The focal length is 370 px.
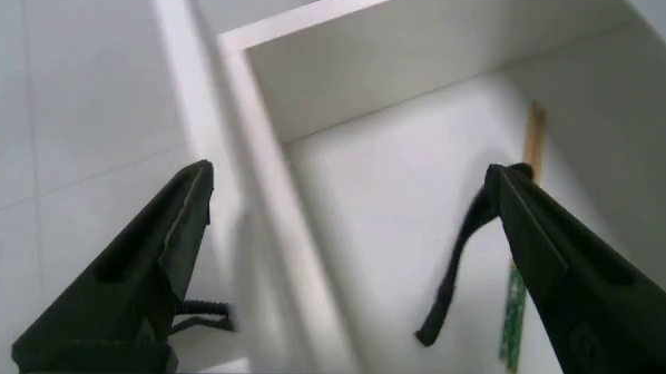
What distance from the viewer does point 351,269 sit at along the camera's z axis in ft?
1.026

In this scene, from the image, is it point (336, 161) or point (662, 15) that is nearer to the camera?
point (662, 15)

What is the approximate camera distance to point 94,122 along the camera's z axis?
2.875 ft

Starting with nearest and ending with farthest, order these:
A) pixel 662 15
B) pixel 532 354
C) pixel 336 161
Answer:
pixel 662 15 < pixel 532 354 < pixel 336 161

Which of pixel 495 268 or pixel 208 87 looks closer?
pixel 208 87

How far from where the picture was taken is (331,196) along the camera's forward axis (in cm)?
33.6

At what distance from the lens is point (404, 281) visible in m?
0.310

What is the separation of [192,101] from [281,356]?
123mm

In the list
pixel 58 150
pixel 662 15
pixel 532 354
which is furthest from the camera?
pixel 58 150

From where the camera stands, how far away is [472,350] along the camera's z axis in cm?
28.8

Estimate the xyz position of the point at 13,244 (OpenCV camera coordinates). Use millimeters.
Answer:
(-710, 128, 790)

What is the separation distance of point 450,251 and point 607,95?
8.79 inches

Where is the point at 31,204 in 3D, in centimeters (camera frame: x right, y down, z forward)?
(-68.5, 3.9, 80.7)

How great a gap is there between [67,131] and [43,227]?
0.235 meters

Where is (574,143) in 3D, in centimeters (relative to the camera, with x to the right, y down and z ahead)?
(22.5, -4.1, 34.5)

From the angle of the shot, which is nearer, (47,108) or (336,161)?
(336,161)

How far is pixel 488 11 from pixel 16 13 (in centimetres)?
128.3

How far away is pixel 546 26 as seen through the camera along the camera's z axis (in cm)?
32.9

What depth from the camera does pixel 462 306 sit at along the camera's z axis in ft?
0.985

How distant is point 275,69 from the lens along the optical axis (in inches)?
10.45

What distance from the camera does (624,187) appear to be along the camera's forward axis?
0.328 meters

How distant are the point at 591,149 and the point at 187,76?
1.154 ft

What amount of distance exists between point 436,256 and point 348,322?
3.65 inches
